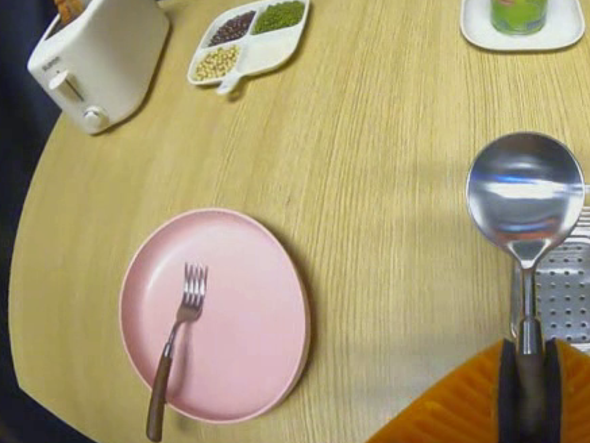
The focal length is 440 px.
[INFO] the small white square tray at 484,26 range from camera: 41.4 centimetres
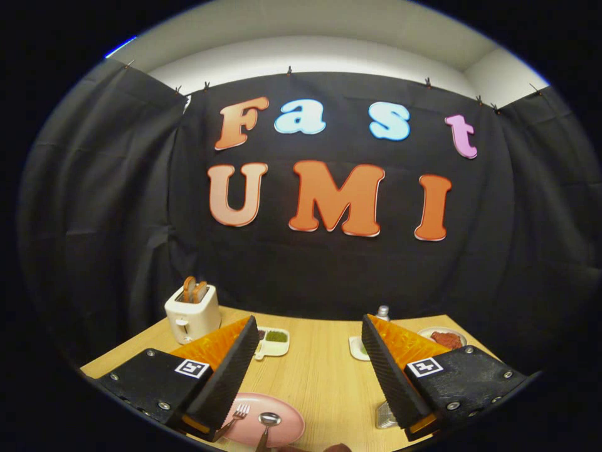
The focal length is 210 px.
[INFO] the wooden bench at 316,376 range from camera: 38.8 centimetres
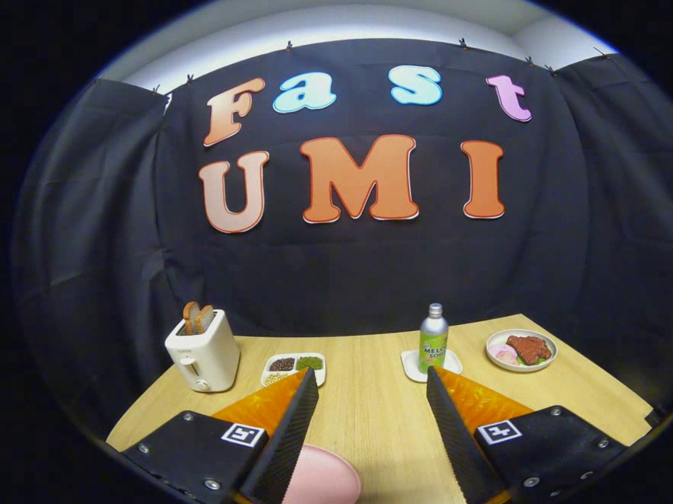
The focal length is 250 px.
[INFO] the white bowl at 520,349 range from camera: 44.0 centimetres
